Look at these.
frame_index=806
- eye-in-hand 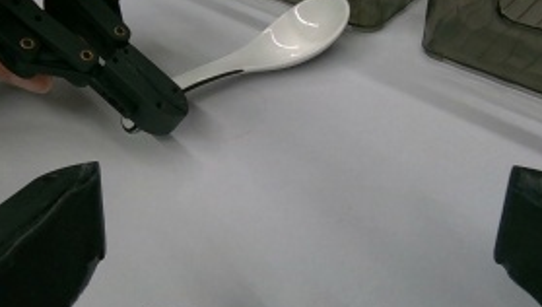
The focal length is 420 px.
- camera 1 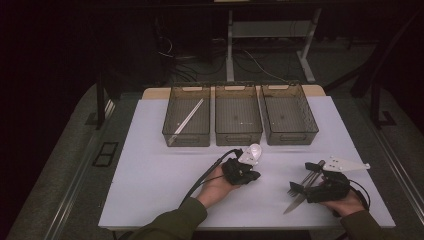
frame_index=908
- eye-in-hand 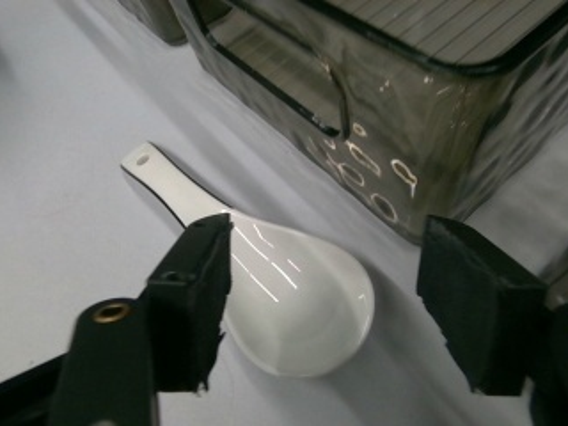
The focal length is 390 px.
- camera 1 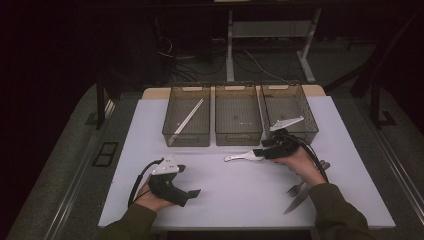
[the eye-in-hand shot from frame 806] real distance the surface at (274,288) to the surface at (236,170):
59 mm.
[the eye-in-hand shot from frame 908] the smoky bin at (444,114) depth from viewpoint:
78 mm.
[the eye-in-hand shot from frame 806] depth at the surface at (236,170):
191 mm.
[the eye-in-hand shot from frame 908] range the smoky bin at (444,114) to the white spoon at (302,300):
71 mm.
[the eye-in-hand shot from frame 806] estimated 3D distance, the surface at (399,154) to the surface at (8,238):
156 mm.
